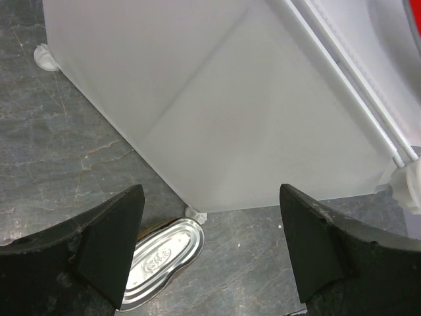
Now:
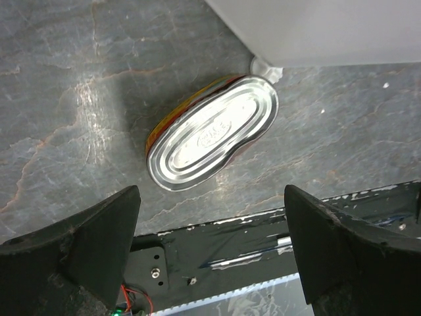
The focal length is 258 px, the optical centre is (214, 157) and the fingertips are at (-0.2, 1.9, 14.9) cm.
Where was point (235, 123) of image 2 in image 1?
[173, 252]
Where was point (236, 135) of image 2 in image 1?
[174, 261]
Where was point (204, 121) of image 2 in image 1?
[151, 249]
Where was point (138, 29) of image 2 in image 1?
[109, 187]
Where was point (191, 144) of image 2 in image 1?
[139, 268]
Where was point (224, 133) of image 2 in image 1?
[165, 260]
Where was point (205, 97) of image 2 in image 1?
[153, 232]
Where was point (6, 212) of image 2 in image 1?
out of view
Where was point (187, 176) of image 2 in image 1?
[133, 296]
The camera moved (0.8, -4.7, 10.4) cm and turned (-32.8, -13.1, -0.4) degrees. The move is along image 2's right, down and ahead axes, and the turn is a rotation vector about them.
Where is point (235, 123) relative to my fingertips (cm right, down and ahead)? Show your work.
Match in image 1: (173, 252)
Lens distortion: small
Corrected for the turn = (173, 252) rotated by (32.8, 13.1, 0.4) degrees = (234, 99)
Parallax in y = 99 - 123 = -24 px
Pixels from centre = 99 - 157 = -58 px
Depth = (focal length * move down - pixels from centre * move ahead) / parallax = (258 * (-4.7) - (-58) * 10.4) / (-24) = (-1212.6 - (-603.2)) / (-24) = -609.4 / (-24) = 25.4 cm
Right of the camera = (x - centre x) * depth / focal length = (235 - 214) * 25.4 / 258 = 2.1 cm
Down from the camera = (y - centre y) * depth / focal length = (123 - 157) * 25.4 / 258 = -3.3 cm
From the fingertips = (right, down, depth) - fingertips = (2.1, -3.3, 25.4) - (-0.2, 1.9, 14.9) = (2.3, -5.2, 10.5) cm
Would the fingertips close on that exact spot? no
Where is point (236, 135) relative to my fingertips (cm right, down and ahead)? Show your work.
Match in image 1: (174, 261)
Lens distortion: small
Corrected for the turn = (174, 261) rotated by (32.8, 13.1, 0.4) degrees = (235, 107)
Parallax in y = 107 - 135 = -28 px
Pixels from centre = 107 - 157 = -50 px
Depth = (focal length * move down - pixels from centre * move ahead) / parallax = (258 * (-4.7) - (-50) * 10.4) / (-28) = (-1212.6 - (-520)) / (-28) = -692.6 / (-28) = 24.7 cm
Right of the camera = (x - centre x) * depth / focal length = (236 - 214) * 24.7 / 258 = 2.1 cm
Down from the camera = (y - centre y) * depth / focal length = (135 - 157) * 24.7 / 258 = -2.1 cm
From the fingertips = (right, down, depth) - fingertips = (2.1, -2.1, 24.7) - (-0.2, 1.9, 14.9) = (2.3, -4.0, 9.8) cm
Would the fingertips close on that exact spot? no
